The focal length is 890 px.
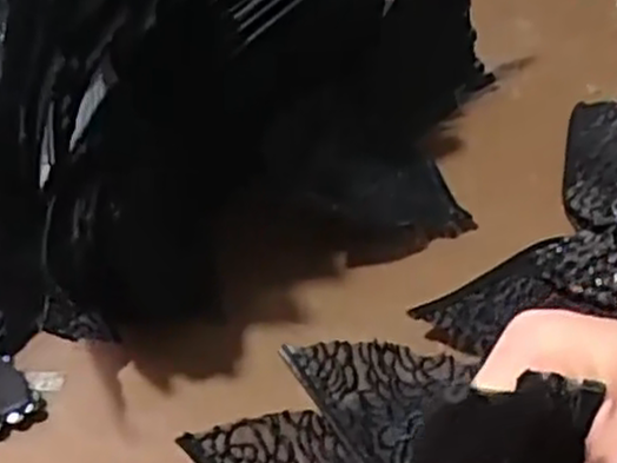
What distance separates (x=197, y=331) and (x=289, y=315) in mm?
46

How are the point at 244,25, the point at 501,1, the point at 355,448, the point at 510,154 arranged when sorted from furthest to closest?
1. the point at 501,1
2. the point at 510,154
3. the point at 244,25
4. the point at 355,448

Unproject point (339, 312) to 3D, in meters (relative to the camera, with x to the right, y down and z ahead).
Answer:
(0.016, 0.041, 0.441)

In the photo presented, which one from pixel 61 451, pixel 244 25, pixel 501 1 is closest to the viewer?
pixel 61 451

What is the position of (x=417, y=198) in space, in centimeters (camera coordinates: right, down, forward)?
(6.0, -1.8, 48.0)

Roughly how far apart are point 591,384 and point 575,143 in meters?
0.32

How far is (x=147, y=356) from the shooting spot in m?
0.43

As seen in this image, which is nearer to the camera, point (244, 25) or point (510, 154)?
point (244, 25)

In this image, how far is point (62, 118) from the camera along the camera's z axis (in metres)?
0.38

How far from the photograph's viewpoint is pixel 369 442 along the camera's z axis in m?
0.36

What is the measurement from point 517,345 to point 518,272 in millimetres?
218

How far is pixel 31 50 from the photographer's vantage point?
0.39m

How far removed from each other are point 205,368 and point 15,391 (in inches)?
3.44

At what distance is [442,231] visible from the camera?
18.53 inches

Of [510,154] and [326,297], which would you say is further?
[510,154]

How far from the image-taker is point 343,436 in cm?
36.0

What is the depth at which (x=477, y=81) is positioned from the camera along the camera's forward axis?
56.7 centimetres

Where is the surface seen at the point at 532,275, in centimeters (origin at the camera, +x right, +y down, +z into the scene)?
(11.2, 2.2, 43.5)

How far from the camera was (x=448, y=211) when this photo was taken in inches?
18.57

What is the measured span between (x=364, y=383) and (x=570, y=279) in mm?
123

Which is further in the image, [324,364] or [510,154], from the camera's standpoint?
[510,154]

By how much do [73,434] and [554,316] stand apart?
0.25 m

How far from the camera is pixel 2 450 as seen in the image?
40.2 cm
